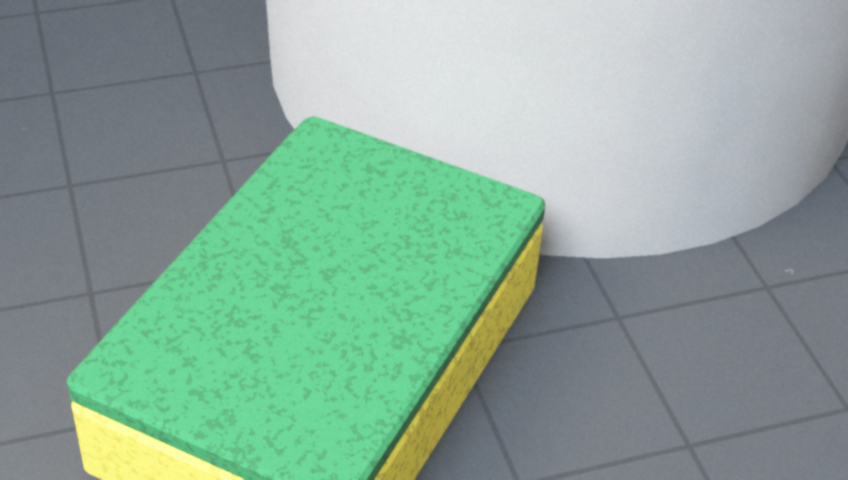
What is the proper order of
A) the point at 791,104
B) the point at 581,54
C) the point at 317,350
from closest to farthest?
the point at 317,350
the point at 581,54
the point at 791,104

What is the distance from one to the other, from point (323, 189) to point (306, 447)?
7.2cm

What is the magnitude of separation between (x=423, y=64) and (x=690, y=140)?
6.3cm

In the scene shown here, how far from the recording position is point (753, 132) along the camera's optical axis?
0.32 m

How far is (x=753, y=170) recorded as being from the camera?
13.08 inches

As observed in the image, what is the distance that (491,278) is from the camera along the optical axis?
0.29 metres

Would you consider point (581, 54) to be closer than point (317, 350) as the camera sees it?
No

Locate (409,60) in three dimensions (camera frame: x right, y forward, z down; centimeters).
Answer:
(-0.3, 31.3, -4.0)

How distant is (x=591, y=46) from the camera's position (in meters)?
0.29

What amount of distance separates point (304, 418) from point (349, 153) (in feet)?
0.26

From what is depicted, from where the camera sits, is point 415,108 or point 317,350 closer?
point 317,350

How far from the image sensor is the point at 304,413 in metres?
0.26

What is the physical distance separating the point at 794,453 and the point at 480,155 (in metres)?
0.10

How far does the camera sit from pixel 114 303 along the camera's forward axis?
0.32 m

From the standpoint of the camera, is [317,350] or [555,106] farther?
[555,106]

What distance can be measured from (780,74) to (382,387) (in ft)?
0.38

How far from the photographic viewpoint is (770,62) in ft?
1.01

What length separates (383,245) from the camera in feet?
0.98

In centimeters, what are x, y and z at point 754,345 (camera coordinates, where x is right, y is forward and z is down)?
(7.6, 32.1, 2.4)

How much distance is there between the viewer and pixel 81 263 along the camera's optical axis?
330mm

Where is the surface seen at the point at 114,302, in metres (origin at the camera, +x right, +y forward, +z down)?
(-0.071, 0.322, 0.014)

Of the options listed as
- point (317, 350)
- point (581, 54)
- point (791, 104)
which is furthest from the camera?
point (791, 104)

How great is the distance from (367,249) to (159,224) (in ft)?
0.23
